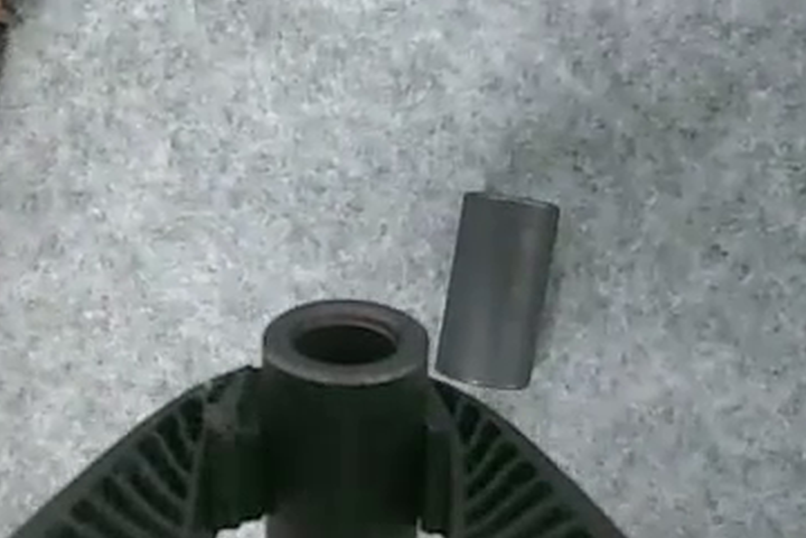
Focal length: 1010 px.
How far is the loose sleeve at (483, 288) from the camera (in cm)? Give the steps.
Physical size ≈ 1.8 cm
Opposite edges: (448, 283), (545, 299)
Size in pixels = √((545 − 448)² + (299 − 283)²) = 98 px
Distance = focal length × physical size ÷ size in pixels = 1010 × 1.8 ÷ 98 = 18.6 cm
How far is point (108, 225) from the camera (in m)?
0.209
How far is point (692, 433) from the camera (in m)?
0.190
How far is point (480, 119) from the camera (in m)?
0.198
